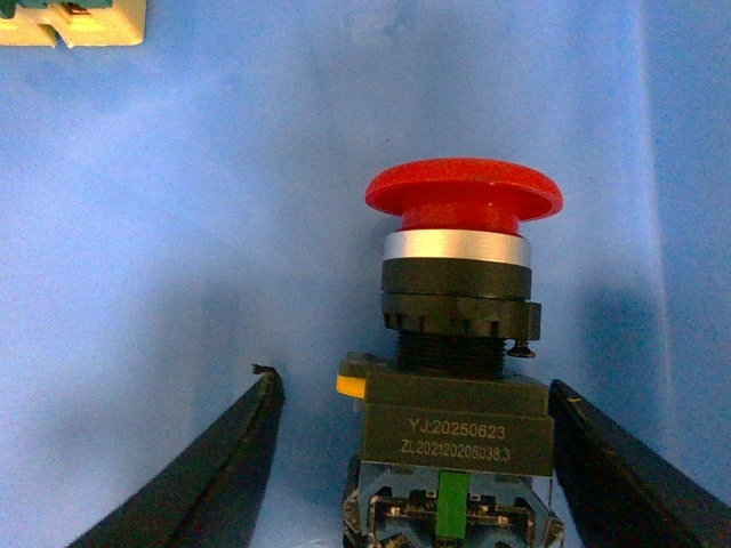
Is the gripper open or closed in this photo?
The gripper is open, with its two dark fingers spread apart.
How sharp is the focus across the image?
Switch fairly sharp, gripper fingers blurry
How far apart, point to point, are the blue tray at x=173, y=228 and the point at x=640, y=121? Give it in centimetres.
12.1 cm
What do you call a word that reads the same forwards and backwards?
A palindrome
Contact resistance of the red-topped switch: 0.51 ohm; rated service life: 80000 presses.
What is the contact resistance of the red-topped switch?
The contact resistance of the red-topped switch is 0.51 ohm.
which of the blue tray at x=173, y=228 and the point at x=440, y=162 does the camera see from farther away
the blue tray at x=173, y=228
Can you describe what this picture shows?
A push-button switch with a red mushroom-shaped top and a black body lies on a blue surface near two dark gripper fingers, with part of a green and cream object in the top left corner.
